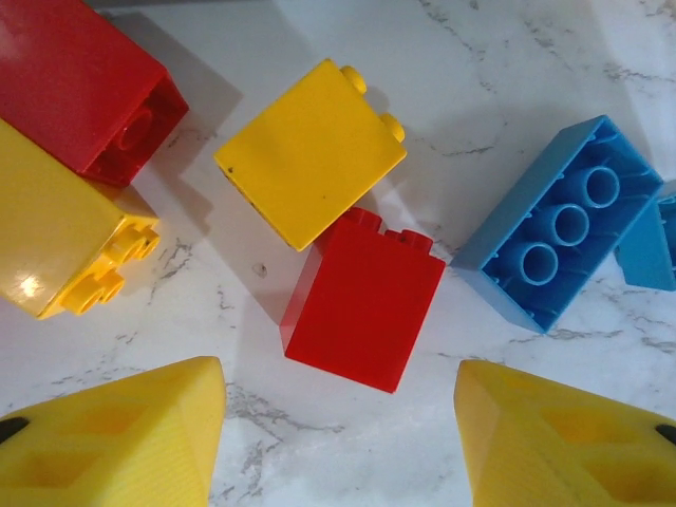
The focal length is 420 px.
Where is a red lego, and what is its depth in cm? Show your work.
Position in the image: (82, 92)
Edge pixels: (31, 138), (114, 28)
Size in the image = √((114 - 31)² + (138 - 28)²) = 138 px
Actual size ≈ 3.1 cm
Distance from the camera = focal length · actual size / size in the image = 420 · 3.1 / 138 = 9.4 cm
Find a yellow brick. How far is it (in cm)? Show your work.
Position in the image: (318, 148)
Edge pixels: (253, 205), (368, 105)
Size in the image = √((368 - 253)² + (205 - 105)²) = 152 px
Actual size ≈ 3.8 cm
Distance from the camera = focal length · actual size / size in the image = 420 · 3.8 / 152 = 10.5 cm
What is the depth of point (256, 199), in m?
0.10
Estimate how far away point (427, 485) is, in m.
0.15
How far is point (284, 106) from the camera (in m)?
0.10
